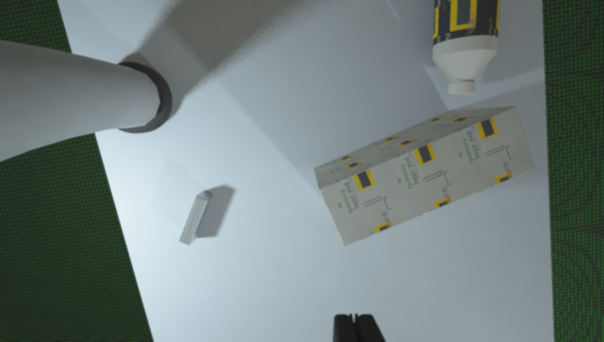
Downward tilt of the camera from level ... 80°
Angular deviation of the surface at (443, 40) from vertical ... 23°
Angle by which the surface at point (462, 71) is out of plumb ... 46°
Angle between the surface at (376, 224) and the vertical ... 90°
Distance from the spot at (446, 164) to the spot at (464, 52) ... 14.0 centimeters
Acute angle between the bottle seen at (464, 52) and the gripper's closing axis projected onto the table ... 88°
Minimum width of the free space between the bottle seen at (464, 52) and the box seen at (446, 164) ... 1.9 centimeters
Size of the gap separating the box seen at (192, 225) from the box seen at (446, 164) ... 14.7 centimeters
